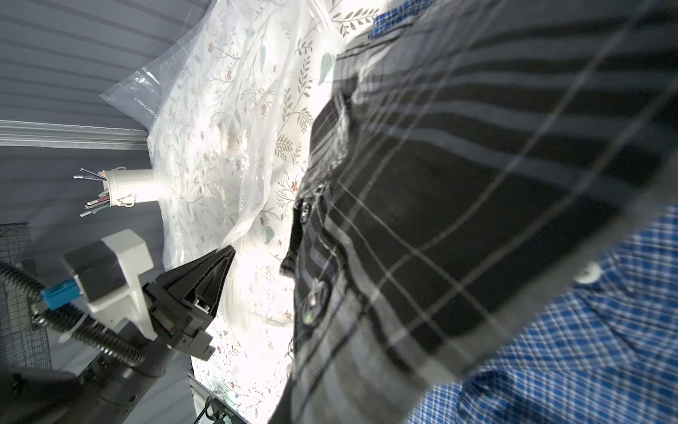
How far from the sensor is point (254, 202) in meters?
0.37

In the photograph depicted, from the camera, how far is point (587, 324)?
123mm

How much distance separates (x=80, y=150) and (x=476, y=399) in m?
0.99

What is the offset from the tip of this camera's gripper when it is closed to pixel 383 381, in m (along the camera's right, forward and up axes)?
(0.014, -0.028, 0.005)

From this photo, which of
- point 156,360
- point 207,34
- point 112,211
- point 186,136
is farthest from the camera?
point 112,211

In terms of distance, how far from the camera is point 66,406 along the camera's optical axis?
7.05 inches

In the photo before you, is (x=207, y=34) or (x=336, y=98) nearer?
(x=336, y=98)

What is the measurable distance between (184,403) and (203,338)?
75.5 centimetres

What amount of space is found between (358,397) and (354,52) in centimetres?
23.7

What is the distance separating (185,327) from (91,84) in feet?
2.04

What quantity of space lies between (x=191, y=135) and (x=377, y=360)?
0.56 meters

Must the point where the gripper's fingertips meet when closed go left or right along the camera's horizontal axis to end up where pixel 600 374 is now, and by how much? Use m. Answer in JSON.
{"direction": "right", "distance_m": 0.139}

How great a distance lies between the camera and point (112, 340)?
183 mm

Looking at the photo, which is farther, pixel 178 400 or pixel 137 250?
pixel 178 400

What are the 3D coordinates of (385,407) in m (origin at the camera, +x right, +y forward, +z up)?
(0.014, 0.060, -0.047)

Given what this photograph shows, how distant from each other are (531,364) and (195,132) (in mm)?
570

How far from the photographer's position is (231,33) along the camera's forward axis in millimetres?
357

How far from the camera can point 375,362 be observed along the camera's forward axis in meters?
0.07

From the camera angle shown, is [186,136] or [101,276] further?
[186,136]

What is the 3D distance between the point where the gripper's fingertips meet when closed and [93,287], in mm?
177

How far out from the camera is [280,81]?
0.30 m

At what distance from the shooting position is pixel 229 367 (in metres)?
0.52

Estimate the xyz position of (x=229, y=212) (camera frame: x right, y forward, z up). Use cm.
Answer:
(-18.5, 43.1, -0.5)

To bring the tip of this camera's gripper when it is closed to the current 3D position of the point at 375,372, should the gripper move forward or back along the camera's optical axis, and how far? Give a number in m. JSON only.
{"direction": "back", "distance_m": 0.025}

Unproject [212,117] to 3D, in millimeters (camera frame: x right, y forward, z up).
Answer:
(-215, 430, 155)

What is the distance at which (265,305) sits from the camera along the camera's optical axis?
15.23 inches

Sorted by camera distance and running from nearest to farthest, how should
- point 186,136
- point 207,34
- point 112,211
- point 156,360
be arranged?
point 156,360 < point 207,34 < point 186,136 < point 112,211
